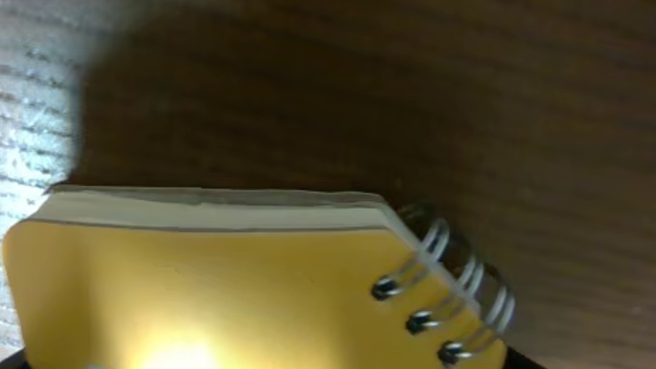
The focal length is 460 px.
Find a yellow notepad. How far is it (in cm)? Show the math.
Location: (217, 342)
Opposite edges: (20, 321), (480, 321)
Size in the image = 480 − 20 = 460 px
True size ≈ 7.2 cm
Distance from the camera = focal length × true size ÷ size in the image = 460 × 7.2 ÷ 460 = 7.2 cm
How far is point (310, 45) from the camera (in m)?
0.067
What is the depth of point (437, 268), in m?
0.070
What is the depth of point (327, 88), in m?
0.070
